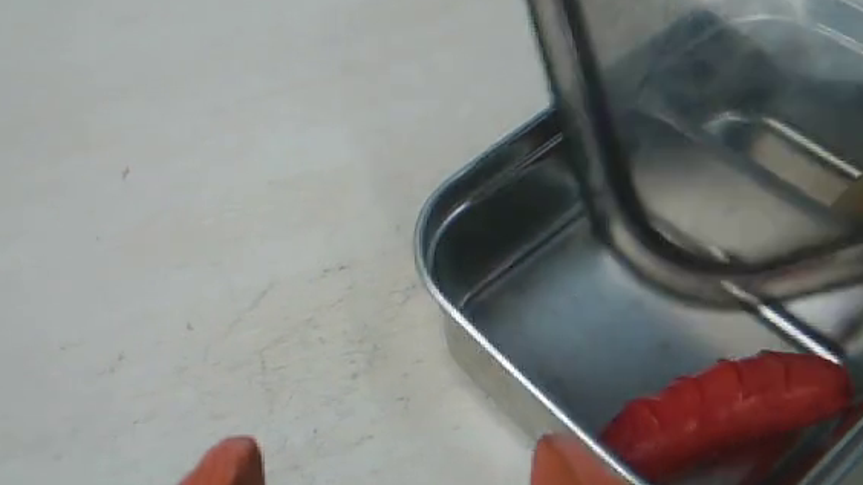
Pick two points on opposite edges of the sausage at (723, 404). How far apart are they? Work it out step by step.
True size ≈ 3.1 cm
Opposite edges: (708, 367), (743, 452)
Apparent size = √((743 - 708)² + (452 - 367)²) = 92 px
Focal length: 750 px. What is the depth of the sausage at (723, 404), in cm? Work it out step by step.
Depth = focal length · true size / apparent size = 750 · 3.1 / 92 = 25.3 cm
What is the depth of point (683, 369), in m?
0.290
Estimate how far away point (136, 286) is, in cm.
33.1
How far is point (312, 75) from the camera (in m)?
0.402
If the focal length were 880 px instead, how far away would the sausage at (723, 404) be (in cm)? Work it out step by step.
Depth = focal length · true size / apparent size = 880 · 3.1 / 92 = 29.7 cm
